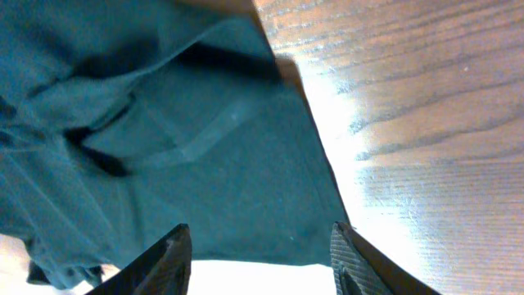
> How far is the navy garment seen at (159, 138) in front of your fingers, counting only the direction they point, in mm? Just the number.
133
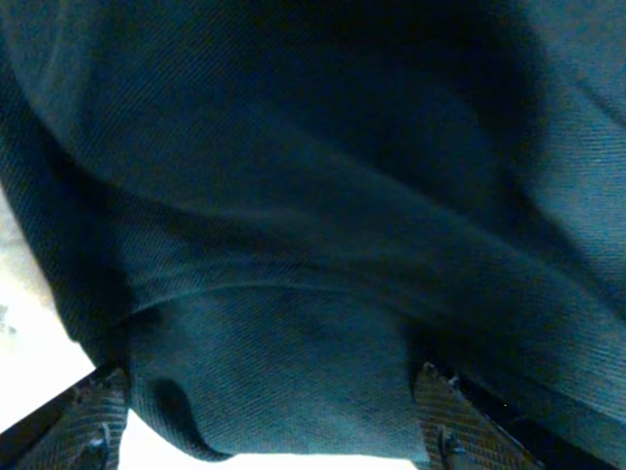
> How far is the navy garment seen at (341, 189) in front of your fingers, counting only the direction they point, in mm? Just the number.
20
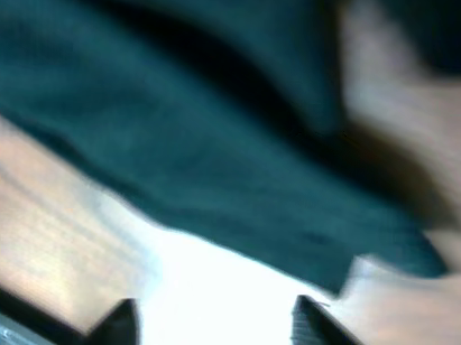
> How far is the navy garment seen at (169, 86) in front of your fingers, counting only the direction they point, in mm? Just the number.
92
